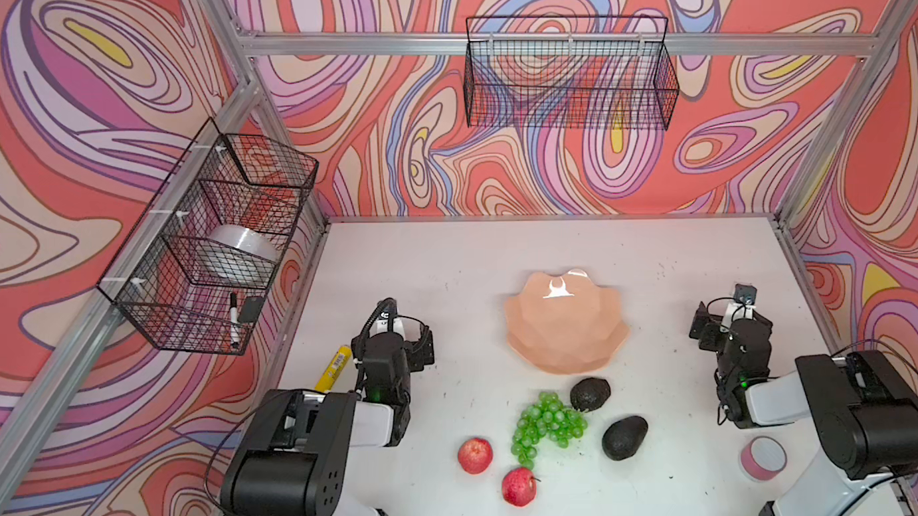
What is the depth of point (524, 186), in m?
1.214
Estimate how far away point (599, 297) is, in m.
1.030
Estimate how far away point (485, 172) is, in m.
1.178
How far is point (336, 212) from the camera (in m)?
1.261
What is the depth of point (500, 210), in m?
1.269
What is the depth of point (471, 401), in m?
0.923
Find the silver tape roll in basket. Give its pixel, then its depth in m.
(251, 248), 0.749 m
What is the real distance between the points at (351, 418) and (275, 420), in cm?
7.2
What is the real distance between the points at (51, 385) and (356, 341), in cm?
38.4
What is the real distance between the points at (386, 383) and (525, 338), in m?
0.349
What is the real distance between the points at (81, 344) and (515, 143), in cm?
83.0
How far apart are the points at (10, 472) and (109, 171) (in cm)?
36.9
